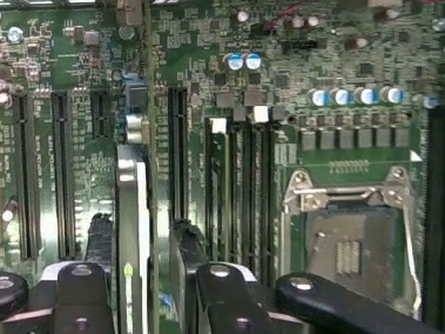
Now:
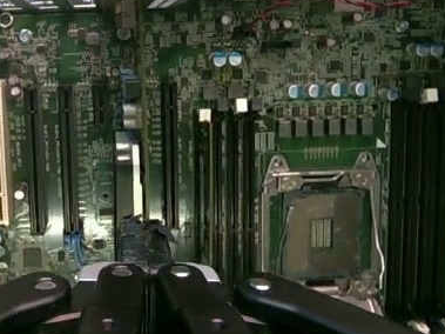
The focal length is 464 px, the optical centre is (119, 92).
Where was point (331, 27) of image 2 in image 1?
[361, 25]
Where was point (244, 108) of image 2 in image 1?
[264, 117]
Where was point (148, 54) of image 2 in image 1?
[154, 56]
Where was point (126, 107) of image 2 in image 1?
[130, 118]
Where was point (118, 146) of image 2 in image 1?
[120, 159]
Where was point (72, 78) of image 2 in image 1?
[67, 83]
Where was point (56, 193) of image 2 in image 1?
[50, 212]
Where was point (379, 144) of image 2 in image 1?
[414, 157]
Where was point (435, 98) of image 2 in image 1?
out of view
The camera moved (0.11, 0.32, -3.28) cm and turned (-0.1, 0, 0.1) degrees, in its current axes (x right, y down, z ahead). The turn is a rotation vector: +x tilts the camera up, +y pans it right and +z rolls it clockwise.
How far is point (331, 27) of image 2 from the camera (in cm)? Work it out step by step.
In image 1: (361, 25)
Lens distortion: small
Without the rotation = (361, 25) rotated by (0.1, 0, -0.1) degrees = (361, 24)
Parallax in x = 361 - 331 = 30 px
Pixels from centre = 361 - 119 = 242 px
Depth = (focal length · move right - pixels from centre · move ahead) / parallax = (464 · 0.11 - 242 · (-3.28)) / 30 = (51.04 - (-793.76)) / 30 = 844.8 / 30 = 28.2 cm
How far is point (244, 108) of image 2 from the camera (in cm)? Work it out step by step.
In image 1: (264, 117)
Lens distortion: small
Without the rotation = (264, 117) rotated by (0.1, 0, -0.1) degrees = (264, 116)
Parallax in x = 264 - 244 = 20 px
Pixels from centre = 264 - 119 = 145 px
Depth = (focal length · move right - pixels from centre · move ahead) / parallax = (464 · 0.11 - 145 · (-3.28)) / 20 = (51.04 - (-475.6)) / 20 = 526.64 / 20 = 26.3 cm
